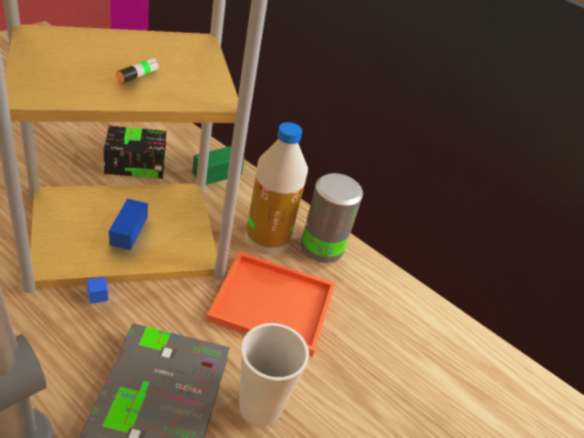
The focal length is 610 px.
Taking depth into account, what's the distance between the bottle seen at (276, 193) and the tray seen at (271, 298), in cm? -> 14.2
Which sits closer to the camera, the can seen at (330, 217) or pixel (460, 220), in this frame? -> can seen at (330, 217)
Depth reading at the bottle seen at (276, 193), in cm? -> 81.5
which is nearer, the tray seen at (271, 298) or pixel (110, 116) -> pixel (110, 116)
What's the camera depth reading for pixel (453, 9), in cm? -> 99.3
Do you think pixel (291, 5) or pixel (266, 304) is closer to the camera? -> pixel (266, 304)
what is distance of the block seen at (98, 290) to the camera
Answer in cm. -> 76.1
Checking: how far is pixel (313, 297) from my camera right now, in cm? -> 84.1
